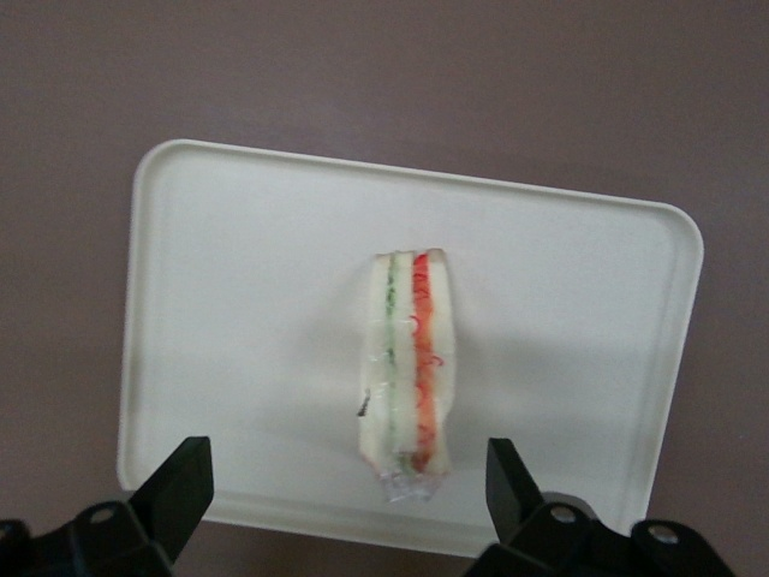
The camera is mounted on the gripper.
Need the left-right offset of the cream tray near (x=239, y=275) wrt the fingertips.
[a] 8.9 cm right
[b] 8.9 cm left
[b] 8.9 cm left
Need the left-right offset of the sandwich wrt the fingertips.
[a] 2.5 cm left
[b] 2.5 cm right
[b] 2.5 cm right
Along the approach vector, what's the offset from the TCP to the cream tray?
[a] 28.8 cm
[b] 16.7 cm
[c] 9.6 cm
[b] 16.7 cm
In its own camera frame, must the tool tip rise or drop to point straight at the cream tray?
[a] down
[b] up
[b] up
